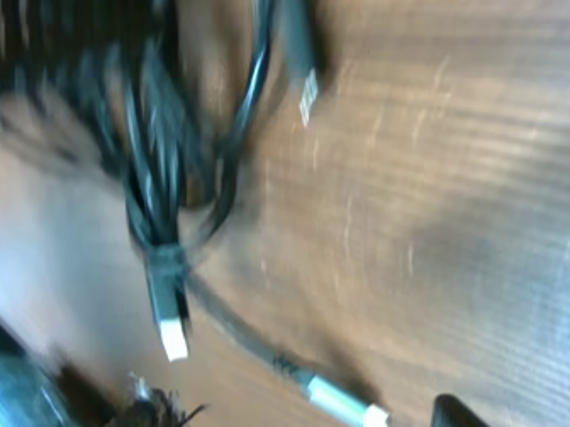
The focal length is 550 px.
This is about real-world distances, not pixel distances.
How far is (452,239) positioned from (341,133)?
0.128ft

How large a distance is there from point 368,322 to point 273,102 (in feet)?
0.231

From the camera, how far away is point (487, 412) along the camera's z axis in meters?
0.143

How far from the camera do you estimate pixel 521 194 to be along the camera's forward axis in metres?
0.112

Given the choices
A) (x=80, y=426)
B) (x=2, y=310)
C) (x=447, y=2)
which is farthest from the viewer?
(x=2, y=310)

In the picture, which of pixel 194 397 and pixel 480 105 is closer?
pixel 480 105

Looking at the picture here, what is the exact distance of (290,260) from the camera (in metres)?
0.180

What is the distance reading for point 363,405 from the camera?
0.602 feet

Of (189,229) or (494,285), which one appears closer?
(494,285)

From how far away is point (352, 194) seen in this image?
14.8 centimetres

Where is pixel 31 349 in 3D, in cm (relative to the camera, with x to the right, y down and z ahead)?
(-26.3, 14.2, 58.1)

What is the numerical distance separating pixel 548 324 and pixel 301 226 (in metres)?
0.077

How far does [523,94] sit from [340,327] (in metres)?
0.098

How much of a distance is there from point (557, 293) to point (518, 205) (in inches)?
0.83

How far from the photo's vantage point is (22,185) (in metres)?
0.365

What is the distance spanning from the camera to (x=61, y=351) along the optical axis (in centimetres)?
48.6

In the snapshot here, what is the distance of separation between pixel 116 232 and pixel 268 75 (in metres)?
0.158

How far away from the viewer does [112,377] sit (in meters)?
0.396

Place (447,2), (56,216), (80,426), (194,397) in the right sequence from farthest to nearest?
(80,426), (56,216), (194,397), (447,2)

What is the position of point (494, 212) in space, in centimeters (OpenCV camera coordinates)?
(4.6, 0.0, 11.8)

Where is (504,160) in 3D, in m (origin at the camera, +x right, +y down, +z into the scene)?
(0.045, -0.011, 0.111)

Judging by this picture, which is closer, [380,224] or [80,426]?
[380,224]

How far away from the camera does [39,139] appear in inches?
12.09
